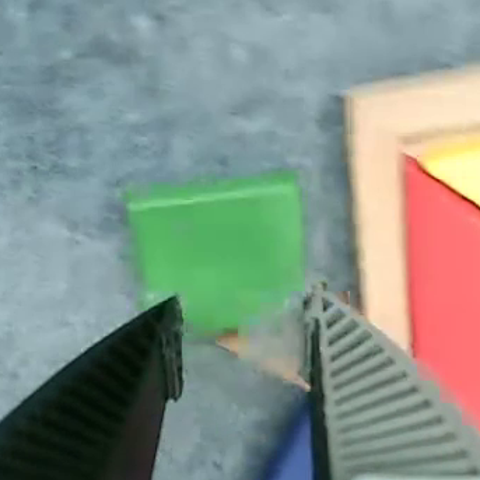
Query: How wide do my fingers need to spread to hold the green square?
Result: roughly 3.7 centimeters
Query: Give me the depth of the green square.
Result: roughly 13.3 centimeters
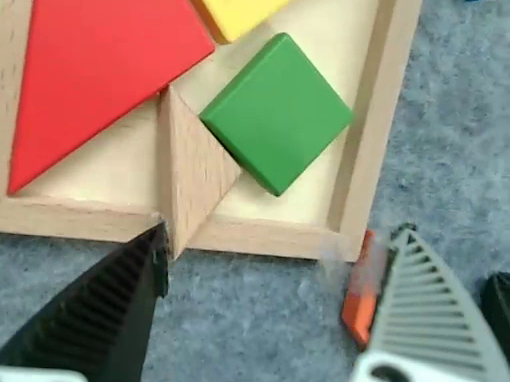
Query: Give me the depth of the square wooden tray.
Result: roughly 14.6 centimeters
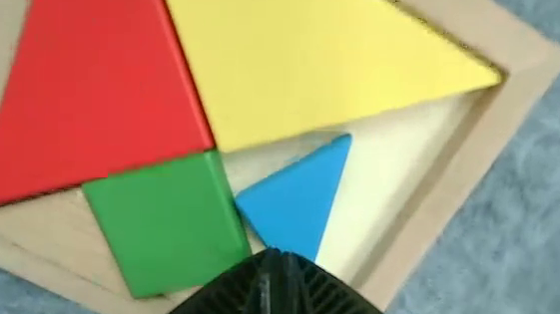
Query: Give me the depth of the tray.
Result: roughly 11.3 centimeters
